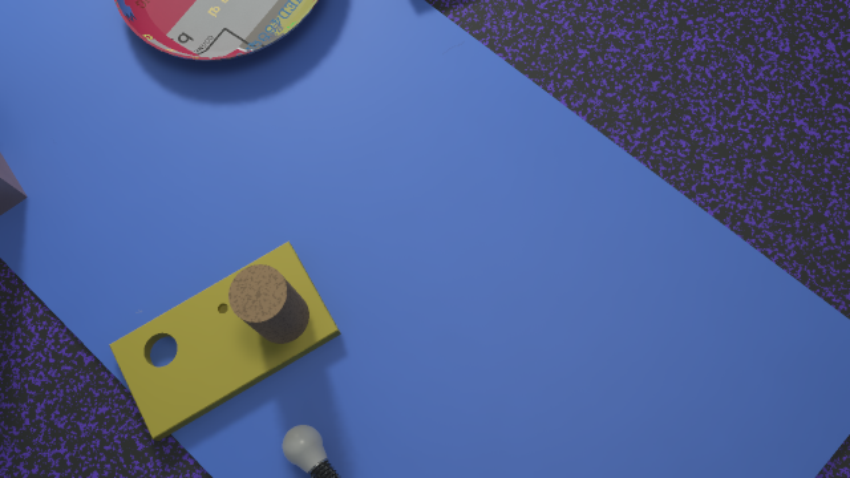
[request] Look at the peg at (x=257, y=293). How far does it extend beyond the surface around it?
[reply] 5 cm
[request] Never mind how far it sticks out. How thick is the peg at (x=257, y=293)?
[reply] 3 cm
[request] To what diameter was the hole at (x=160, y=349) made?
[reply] 2 cm
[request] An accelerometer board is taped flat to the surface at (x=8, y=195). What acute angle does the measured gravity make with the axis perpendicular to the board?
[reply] 90°
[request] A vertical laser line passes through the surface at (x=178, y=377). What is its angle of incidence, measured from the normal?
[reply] 0°
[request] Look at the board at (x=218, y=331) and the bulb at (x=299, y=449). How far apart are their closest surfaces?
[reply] 3 cm
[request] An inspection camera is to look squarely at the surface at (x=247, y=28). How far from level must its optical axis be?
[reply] 90°
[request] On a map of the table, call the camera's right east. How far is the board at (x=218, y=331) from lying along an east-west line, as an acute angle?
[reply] 30°
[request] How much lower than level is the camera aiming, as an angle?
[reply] 71°
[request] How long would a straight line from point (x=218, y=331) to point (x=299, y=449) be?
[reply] 8 cm
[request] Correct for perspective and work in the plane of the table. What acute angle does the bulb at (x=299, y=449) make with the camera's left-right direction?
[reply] 52°
